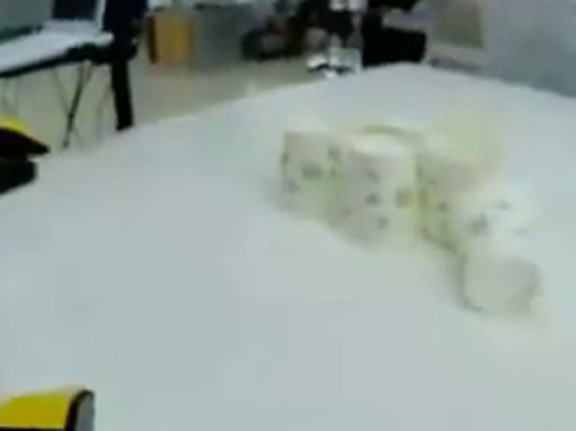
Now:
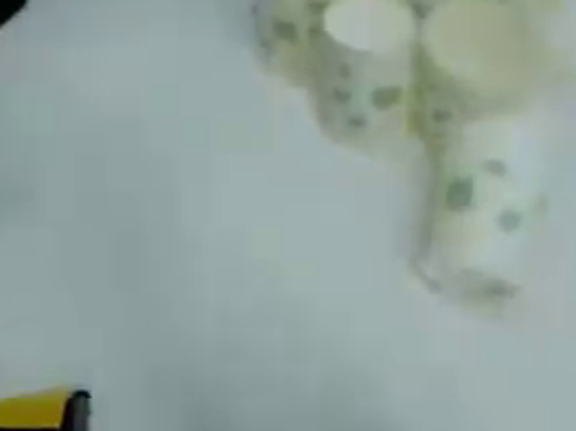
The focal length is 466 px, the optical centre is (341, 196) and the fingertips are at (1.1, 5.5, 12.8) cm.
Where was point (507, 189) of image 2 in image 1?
[513, 215]
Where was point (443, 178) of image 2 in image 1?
[461, 231]
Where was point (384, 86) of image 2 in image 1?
[402, 186]
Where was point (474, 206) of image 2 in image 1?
[492, 227]
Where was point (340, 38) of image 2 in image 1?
[367, 152]
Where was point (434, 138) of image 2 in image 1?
[440, 228]
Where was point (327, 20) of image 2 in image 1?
[353, 146]
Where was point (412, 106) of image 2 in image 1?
[418, 212]
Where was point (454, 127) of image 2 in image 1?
[458, 202]
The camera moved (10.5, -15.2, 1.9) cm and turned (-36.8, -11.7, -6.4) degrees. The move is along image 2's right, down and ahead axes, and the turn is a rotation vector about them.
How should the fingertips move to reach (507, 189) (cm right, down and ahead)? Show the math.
Match in image 1: (513, 215)
Lens distortion: small
Corrected for the turn = (513, 215) rotated by (36.8, 11.7, 6.4) degrees = (702, -108)
Parallax in y = -108 − 189 = -297 px
Pixels from centre = -108 − 196 = -304 px
Depth = (focal length × move down − pixels from centre × move ahead) / parallax = (466 × (-15.2) − (-304) × 1.9) / (-297) = (-7083.2 − (-577.6)) / (-297) = -6505.6 / (-297) = 21.9 cm
Right of the camera ≈ 8.1 cm
Down from the camera ≈ -0.3 cm
Offset = (right, down, depth) − fingertips = (8.1, -0.3, 21.9) − (1.1, 5.5, 12.8) = (7.0, -5.8, 9.1) cm
Is that point where the fingertips would close? no
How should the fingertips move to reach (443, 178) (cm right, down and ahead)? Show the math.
Match in image 1: (461, 231)
Lens distortion: small
Corrected for the turn = (461, 231) rotated by (36.8, 11.7, 6.4) degrees = (620, -88)
Parallax in y = -88 − 178 = -266 px
Pixels from centre = -88 − 196 = -284 px
Depth = (focal length × move down − pixels from centre × move ahead) / parallax = (466 × (-15.2) − (-284) × 1.9) / (-266) = (-7083.2 − (-539.6)) / (-266) = -6543.6 / (-266) = 24.6 cm
Right of the camera = (x − centre x) × depth / focal length = (443 − 341) × 24.6 / 466 = 5.4 cm
Down from the camera = (y − centre y) × depth / focal length = (178 − 196) × 24.6 / 466 = -1.0 cm
Offset = (right, down, depth) − fingertips = (5.4, -1.0, 24.6) − (1.1, 5.5, 12.8) = (4.3, -6.5, 11.8) cm
Is that point where the fingertips would close? no
